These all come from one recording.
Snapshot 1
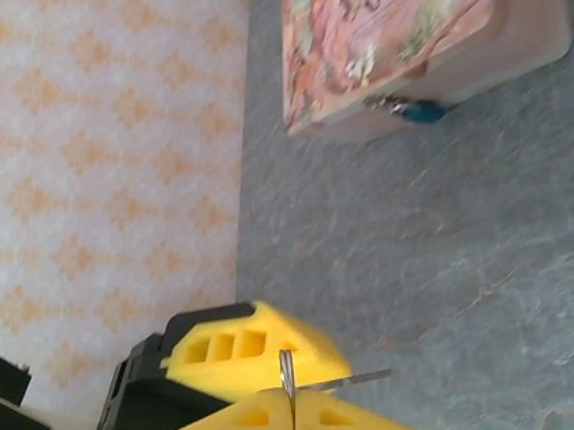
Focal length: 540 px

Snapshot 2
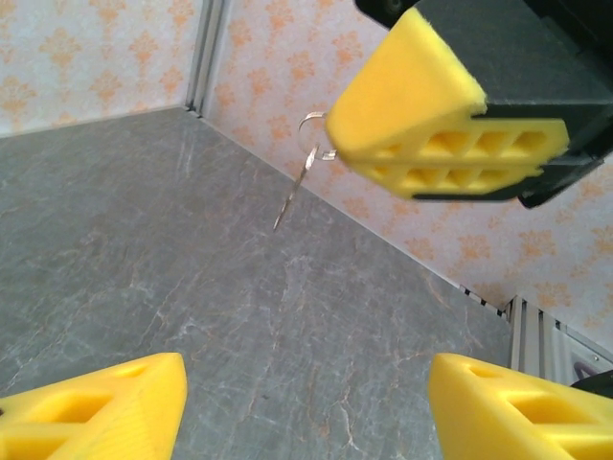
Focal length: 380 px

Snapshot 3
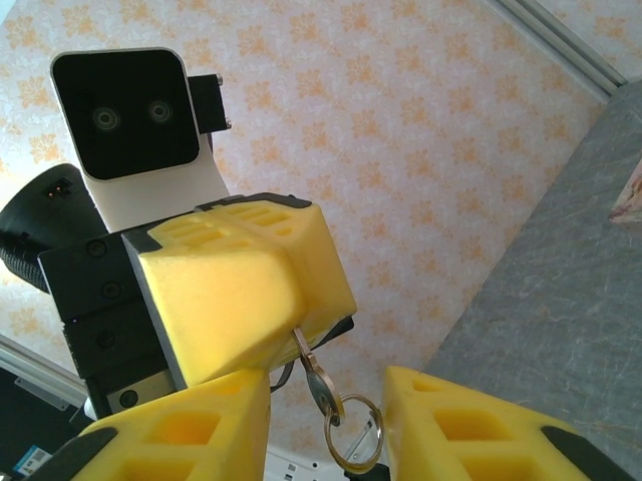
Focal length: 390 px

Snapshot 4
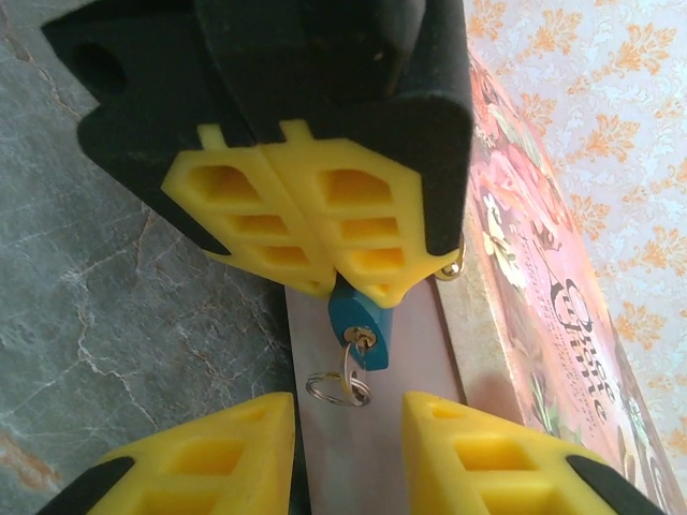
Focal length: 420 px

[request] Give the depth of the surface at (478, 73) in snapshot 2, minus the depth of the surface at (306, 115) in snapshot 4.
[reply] 4.5 cm
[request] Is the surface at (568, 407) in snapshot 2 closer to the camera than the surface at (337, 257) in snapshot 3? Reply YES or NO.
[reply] YES
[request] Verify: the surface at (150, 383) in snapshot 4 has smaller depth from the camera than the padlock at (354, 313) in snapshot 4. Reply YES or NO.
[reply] NO
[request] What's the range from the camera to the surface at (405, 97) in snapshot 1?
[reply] 42.1 cm
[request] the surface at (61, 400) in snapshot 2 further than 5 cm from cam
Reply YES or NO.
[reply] YES
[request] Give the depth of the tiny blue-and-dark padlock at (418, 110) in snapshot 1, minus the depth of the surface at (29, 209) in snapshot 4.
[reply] 29.8 cm
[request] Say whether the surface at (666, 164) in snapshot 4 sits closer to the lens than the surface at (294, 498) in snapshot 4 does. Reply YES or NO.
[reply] NO
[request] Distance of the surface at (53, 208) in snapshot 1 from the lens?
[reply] 72.2 cm
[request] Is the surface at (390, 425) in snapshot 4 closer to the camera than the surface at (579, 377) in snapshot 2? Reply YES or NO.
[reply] YES
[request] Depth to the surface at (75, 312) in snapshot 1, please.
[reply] 73.0 cm
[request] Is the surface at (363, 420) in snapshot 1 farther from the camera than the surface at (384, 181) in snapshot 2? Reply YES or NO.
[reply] NO
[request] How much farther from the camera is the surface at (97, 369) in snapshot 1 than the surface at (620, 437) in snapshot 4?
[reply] 57.2 cm
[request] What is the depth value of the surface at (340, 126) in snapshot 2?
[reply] 10.4 cm
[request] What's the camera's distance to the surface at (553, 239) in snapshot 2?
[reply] 58.0 cm
